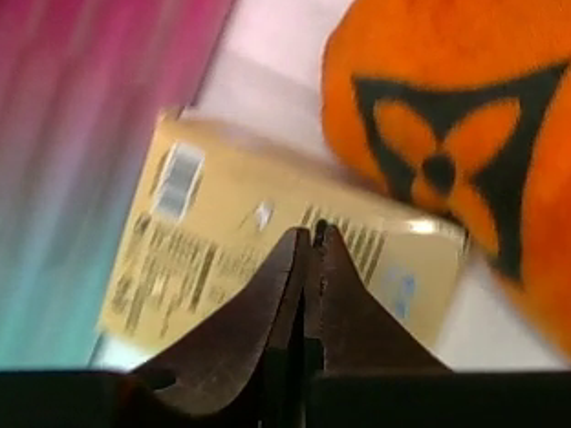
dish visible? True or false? false
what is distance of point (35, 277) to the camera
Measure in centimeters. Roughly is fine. It's 21cm away.
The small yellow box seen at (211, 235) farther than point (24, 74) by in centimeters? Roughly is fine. Something like 3cm.
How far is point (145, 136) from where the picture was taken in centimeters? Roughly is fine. 22cm.
